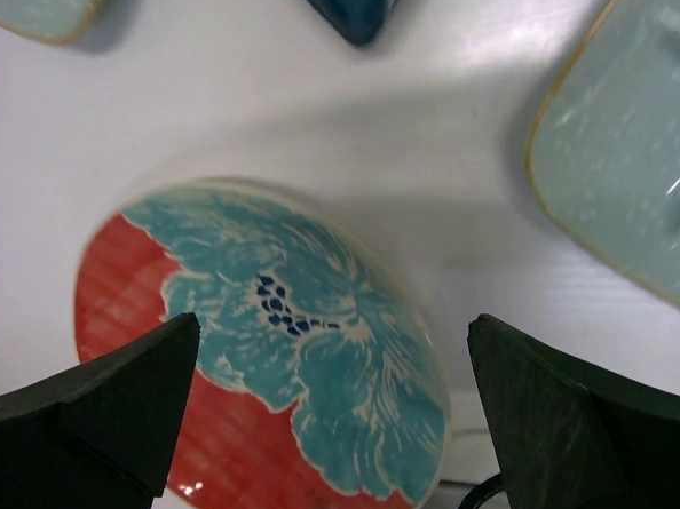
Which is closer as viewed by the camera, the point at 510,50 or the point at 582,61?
the point at 582,61

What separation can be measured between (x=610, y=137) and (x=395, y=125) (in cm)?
7.9

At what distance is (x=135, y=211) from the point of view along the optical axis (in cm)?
21.4

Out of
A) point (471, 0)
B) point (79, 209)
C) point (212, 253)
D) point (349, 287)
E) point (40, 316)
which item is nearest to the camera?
point (471, 0)

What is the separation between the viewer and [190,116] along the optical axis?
8.52 inches

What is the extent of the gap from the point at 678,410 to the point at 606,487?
18mm

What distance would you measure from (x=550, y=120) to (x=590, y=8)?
44 millimetres

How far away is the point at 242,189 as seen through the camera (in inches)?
7.47

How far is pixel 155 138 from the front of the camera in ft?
0.74

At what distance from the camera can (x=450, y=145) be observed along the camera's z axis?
0.599 ft

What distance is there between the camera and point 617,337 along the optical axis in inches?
7.32

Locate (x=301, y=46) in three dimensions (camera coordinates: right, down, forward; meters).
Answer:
(-0.016, -0.087, 0.188)

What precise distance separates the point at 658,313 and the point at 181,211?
20.8cm

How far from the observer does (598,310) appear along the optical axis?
18.5 centimetres

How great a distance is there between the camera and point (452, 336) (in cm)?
21.0

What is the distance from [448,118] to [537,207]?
51 mm

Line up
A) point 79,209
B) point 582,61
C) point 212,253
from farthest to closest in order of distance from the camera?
1. point 79,209
2. point 212,253
3. point 582,61

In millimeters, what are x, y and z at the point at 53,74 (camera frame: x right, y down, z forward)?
(-150, -94, 234)

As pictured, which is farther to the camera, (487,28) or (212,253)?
(212,253)

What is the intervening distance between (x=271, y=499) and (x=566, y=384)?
0.762 ft

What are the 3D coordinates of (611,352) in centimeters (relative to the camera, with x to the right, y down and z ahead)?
(11.5, 4.2, 18.9)

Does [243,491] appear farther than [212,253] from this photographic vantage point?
Yes

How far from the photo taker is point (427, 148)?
18.6 centimetres
